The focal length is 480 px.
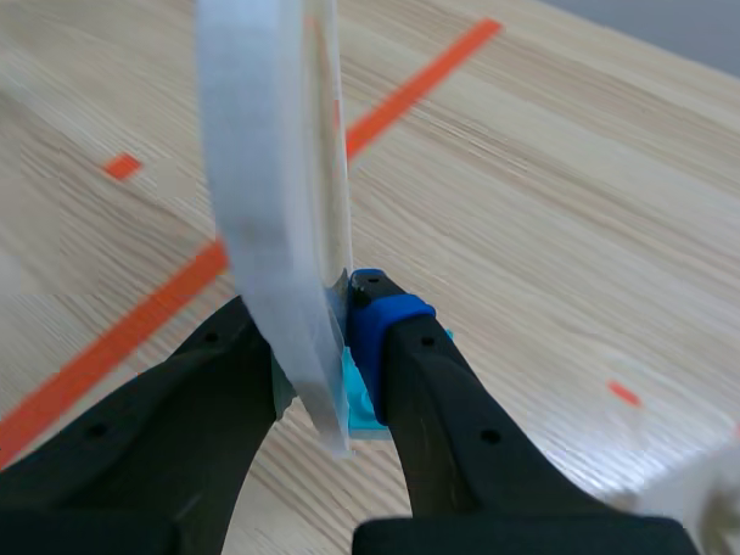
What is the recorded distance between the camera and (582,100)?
374 millimetres

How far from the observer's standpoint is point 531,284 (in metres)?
0.279

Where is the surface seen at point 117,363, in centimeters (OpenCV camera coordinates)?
(-12.8, 4.3, 24.2)

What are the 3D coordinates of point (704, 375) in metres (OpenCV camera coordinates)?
(0.181, 0.053, 0.251)

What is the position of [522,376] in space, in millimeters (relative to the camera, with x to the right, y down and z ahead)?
(80, 52, 247)

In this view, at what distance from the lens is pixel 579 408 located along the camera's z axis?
239mm

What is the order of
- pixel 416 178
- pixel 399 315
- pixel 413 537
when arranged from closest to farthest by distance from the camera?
pixel 413 537, pixel 399 315, pixel 416 178

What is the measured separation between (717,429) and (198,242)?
0.979 feet

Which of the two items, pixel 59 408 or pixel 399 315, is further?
pixel 59 408

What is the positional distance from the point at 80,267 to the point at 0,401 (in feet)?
0.258

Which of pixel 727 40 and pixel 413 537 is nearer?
pixel 413 537

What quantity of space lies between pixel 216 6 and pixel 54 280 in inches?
10.57

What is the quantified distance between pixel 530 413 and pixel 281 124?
21.9 centimetres

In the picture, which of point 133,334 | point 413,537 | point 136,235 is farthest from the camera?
point 136,235

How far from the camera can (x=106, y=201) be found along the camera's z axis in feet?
0.979

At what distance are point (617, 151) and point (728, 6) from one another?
25.8 centimetres

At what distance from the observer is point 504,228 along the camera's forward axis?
11.80 inches

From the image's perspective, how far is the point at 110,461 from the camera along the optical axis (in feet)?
0.191

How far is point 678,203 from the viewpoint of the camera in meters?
0.318

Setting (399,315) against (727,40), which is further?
(727,40)

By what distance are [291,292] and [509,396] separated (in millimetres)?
198

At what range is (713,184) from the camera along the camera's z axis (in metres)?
0.330

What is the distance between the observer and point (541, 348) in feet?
0.841
